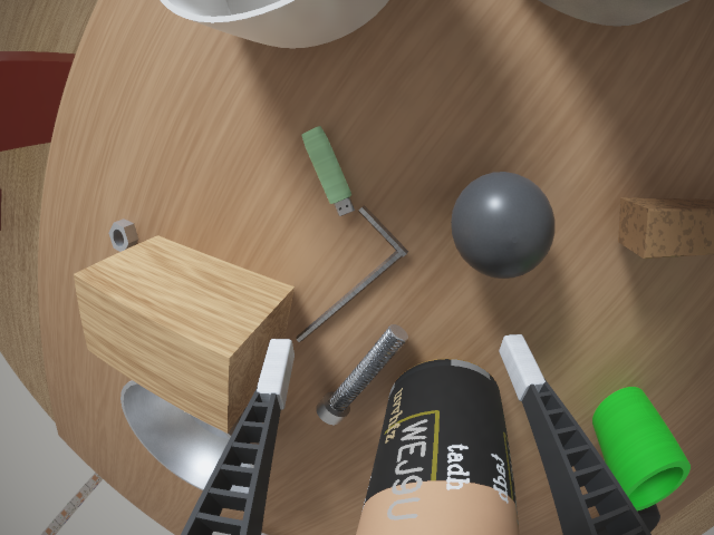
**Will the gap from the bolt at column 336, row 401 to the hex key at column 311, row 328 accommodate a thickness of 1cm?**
Yes.

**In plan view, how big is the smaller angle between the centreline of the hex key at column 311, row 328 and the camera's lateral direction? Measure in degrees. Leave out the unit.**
45

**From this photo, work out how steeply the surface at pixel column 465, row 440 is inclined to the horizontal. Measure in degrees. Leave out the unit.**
90

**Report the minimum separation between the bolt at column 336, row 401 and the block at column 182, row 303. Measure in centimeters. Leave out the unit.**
3

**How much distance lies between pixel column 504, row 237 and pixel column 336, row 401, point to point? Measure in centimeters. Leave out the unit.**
13

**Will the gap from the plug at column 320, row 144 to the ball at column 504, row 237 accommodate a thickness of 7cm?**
No.

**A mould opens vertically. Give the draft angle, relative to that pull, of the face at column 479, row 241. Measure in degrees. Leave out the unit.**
54

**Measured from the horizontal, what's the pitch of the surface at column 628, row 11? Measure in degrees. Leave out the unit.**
89

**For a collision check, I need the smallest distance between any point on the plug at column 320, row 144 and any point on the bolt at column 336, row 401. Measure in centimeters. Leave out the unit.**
6

